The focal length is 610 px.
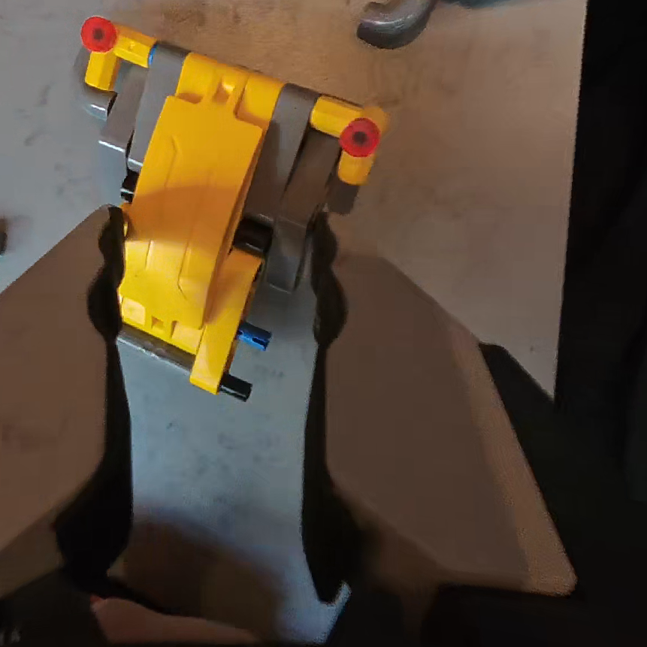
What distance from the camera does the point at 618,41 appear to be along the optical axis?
0.857ft

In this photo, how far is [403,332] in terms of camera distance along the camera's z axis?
99 mm

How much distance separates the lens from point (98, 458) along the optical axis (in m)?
0.072

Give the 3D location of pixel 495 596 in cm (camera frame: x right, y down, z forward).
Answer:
(1.6, 2.7, 6.8)

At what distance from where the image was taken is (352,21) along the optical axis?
160 mm

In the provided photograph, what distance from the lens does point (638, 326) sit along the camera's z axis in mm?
279

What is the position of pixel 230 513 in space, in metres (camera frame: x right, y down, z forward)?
(-0.031, 0.056, 0.186)

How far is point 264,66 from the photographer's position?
0.525 ft

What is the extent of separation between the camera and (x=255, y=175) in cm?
14.0

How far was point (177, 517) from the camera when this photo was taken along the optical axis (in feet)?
0.604

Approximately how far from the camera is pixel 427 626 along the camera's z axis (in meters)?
0.071
